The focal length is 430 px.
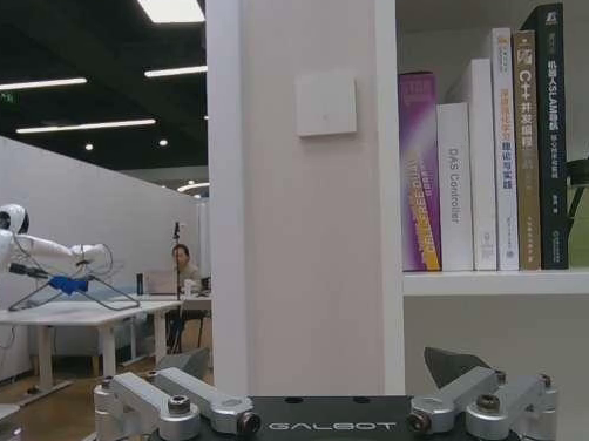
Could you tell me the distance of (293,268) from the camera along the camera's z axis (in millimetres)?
664

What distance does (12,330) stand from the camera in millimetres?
3343

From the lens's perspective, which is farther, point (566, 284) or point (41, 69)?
point (41, 69)

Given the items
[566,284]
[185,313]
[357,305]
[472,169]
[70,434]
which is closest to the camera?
[566,284]

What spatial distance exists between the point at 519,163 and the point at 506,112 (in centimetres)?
5.6

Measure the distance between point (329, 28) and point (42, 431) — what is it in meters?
3.02

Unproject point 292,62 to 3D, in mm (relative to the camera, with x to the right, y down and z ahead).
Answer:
(-4, -247, 677)

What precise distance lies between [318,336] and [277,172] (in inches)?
10.36

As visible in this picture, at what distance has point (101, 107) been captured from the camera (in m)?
6.07

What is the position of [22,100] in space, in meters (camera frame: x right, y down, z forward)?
(-3.996, -1.765, 6.156)

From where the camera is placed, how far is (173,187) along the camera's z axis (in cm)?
612.7

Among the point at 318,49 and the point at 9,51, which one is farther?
the point at 9,51

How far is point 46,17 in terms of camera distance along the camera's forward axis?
4.45m

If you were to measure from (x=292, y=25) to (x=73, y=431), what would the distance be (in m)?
2.89

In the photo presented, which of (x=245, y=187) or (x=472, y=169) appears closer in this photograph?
(x=472, y=169)

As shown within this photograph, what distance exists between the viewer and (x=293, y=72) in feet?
2.22

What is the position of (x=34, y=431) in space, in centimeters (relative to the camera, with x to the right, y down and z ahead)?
(-166.5, 134.8, 258.8)

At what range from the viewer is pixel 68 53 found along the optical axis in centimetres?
521.3

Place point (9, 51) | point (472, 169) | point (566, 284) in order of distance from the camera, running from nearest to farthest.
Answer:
1. point (566, 284)
2. point (472, 169)
3. point (9, 51)

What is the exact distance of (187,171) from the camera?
19.403 ft

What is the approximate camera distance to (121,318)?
2.72 metres

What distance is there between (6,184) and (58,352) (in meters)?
1.60

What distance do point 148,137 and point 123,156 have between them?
1.510ft
